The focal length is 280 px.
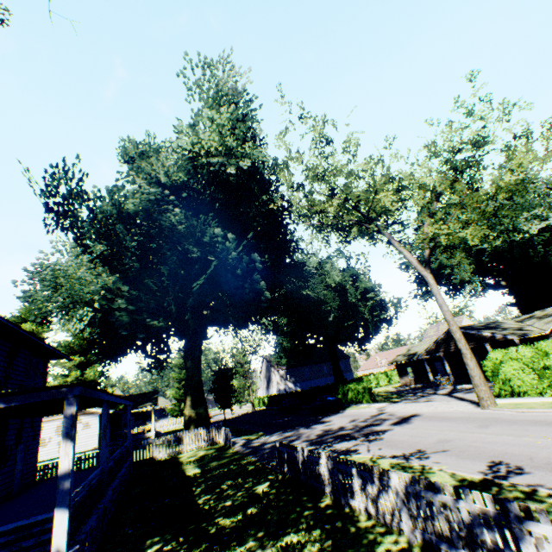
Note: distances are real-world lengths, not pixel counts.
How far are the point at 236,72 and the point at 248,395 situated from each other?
72.8m

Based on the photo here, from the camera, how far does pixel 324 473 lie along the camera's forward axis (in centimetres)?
896

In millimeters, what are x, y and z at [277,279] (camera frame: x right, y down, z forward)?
(189, 440, 40219)

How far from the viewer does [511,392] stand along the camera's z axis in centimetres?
1862

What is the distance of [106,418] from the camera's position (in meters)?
10.6

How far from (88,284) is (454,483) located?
25.6 metres

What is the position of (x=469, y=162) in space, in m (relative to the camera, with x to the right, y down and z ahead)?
(14.75, -8.64, 21.03)

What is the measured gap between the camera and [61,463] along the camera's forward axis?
6.09 m

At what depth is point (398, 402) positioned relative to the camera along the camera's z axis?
26.9 m

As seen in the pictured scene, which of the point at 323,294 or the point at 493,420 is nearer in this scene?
the point at 493,420

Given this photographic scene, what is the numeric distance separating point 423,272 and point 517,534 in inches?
716

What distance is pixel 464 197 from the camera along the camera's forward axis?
66.9 ft

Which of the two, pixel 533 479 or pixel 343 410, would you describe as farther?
pixel 343 410

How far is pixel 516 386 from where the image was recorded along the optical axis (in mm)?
17781

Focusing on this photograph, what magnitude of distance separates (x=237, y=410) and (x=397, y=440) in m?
60.8

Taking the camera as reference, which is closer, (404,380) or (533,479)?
(533,479)

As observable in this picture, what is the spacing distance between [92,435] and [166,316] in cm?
1802

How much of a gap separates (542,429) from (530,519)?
34.1ft

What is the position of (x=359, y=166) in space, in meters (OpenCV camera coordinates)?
(5.15, -6.81, 17.09)

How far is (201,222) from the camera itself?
20.4 metres

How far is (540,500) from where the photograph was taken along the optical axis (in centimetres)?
620

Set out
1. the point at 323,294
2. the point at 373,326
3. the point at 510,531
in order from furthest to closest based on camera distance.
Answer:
the point at 373,326, the point at 323,294, the point at 510,531

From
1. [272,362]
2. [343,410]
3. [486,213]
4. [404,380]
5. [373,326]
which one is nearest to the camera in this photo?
[486,213]
